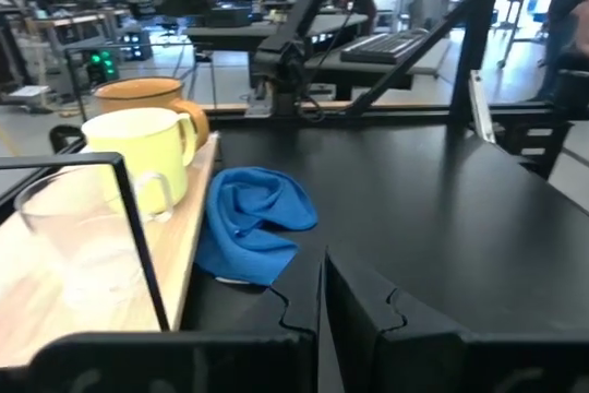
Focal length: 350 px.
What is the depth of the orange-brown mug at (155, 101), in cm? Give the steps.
Real span ≈ 13.8 cm
Edge pixels: (107, 83), (207, 121)
Apparent span = √((207 − 107)² + (121 − 83)²) = 107 px
Distance from the camera = focal length × real span ÷ apparent span = 350 × 13.8 ÷ 107 = 45.1 cm
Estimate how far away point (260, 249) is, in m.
0.36
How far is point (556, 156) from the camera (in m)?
0.76
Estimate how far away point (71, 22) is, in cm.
344.7
